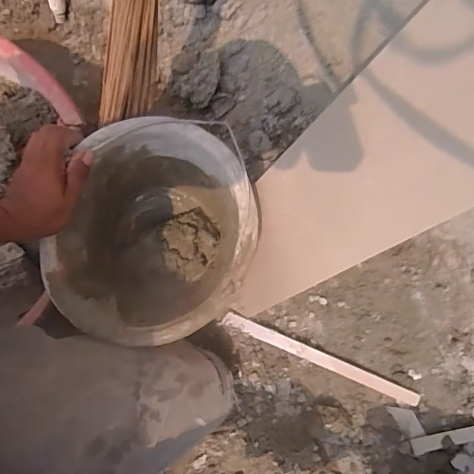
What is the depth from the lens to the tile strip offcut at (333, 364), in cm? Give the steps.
Edge pixels: (225, 316), (419, 402)
True size parallel to the image plane: about 30.8 cm
Size in pixels = sqrt((419 - 225)^2 + (402 - 316)^2) = 212 px
Focal length: about 440 px
Distance = focal length * true size / size in pixels = 440 * 30.8 / 212 = 63.9 cm
